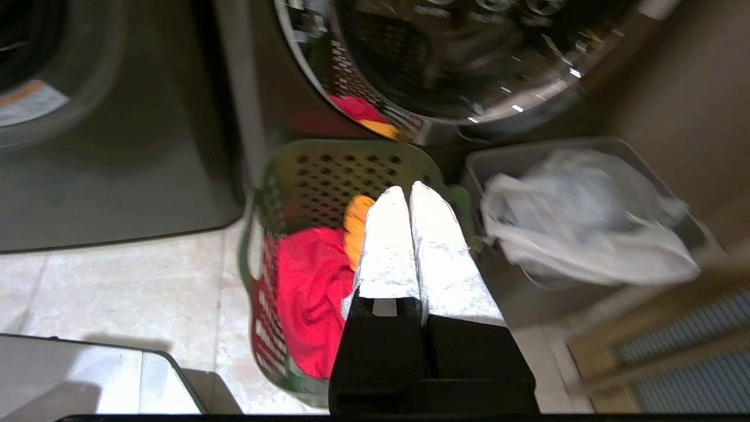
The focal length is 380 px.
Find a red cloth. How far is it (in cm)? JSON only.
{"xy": [360, 110], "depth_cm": 56.9}
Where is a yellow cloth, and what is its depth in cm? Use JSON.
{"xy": [384, 129], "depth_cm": 60.7}
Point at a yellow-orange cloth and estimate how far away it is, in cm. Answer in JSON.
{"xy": [355, 215], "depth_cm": 71.1}
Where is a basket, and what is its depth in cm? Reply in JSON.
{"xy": [324, 170], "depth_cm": 65.3}
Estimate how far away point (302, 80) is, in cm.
52.5
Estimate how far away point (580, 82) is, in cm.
58.3
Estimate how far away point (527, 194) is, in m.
0.568
